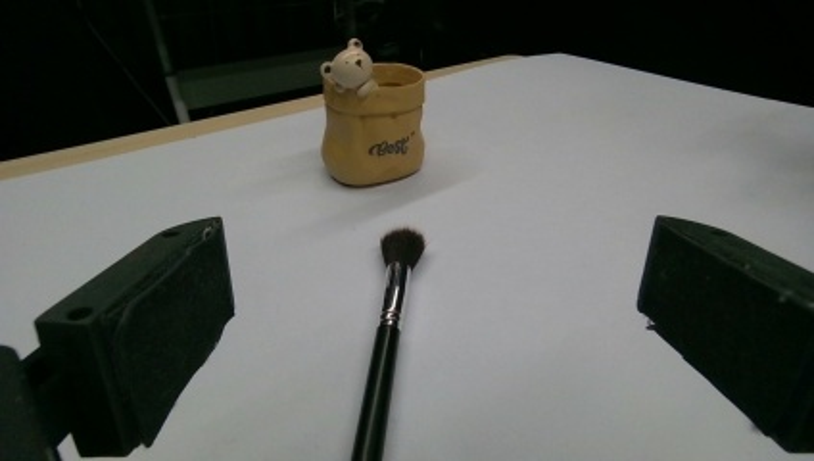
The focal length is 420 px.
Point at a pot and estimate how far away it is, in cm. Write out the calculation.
Location: (373, 123)
Opposite edges: (327, 113), (421, 113)
Span in pixels = 421 − 327 = 94 px
True span ≈ 7.0 cm
Distance from the camera = focal length × true span / span in pixels = 420 × 7.0 / 94 = 31.3 cm
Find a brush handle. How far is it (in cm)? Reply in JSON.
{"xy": [384, 346], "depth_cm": 19.1}
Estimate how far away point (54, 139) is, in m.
1.52
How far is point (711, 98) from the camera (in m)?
0.52
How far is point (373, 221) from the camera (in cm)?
28.9
